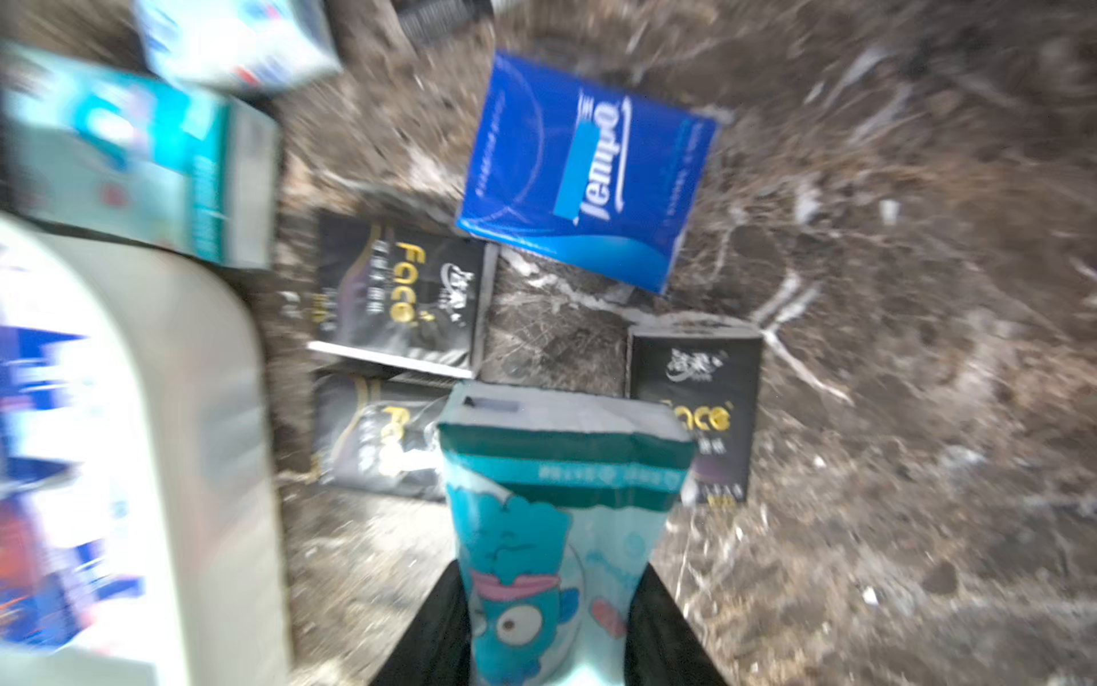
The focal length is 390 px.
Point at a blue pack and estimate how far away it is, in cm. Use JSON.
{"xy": [588, 158], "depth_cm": 12.3}
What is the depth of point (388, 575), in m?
0.19
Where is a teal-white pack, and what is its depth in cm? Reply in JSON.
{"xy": [139, 160], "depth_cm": 13.1}
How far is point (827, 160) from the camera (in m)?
0.14
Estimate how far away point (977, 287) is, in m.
0.15
